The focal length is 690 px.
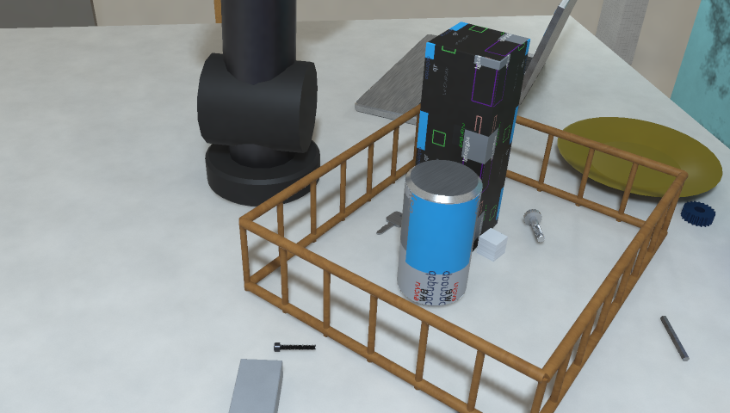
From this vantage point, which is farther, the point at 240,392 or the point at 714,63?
the point at 714,63

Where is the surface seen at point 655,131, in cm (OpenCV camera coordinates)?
(38.1, -9.9, 90.6)

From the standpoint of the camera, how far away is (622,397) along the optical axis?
0.556m

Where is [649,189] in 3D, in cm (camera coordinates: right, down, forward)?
(32.8, -1.9, 79.7)

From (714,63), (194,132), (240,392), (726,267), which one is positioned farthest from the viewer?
(714,63)

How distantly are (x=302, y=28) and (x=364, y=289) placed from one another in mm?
775

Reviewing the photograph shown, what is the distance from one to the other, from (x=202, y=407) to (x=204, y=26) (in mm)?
826

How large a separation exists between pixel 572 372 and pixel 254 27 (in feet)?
1.419

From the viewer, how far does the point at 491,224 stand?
2.388 ft

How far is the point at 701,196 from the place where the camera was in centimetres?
80.6

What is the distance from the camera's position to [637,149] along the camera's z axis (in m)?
0.886

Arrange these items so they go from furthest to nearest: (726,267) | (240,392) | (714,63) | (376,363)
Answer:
1. (714,63)
2. (726,267)
3. (376,363)
4. (240,392)

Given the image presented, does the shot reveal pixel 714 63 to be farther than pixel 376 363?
Yes

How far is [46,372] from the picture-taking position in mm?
555

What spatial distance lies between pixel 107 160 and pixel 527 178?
497 mm

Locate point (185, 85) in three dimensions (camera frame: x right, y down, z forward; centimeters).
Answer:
(-25.9, -17.5, 100.0)

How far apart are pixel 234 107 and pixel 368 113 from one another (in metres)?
0.276

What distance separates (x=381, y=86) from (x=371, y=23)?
0.948 ft

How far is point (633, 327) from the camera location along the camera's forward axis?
623 mm

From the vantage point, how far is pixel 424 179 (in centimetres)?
58.6

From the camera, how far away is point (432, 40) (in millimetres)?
614

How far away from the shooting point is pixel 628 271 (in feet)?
2.006

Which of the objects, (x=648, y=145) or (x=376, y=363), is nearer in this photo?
(x=376, y=363)
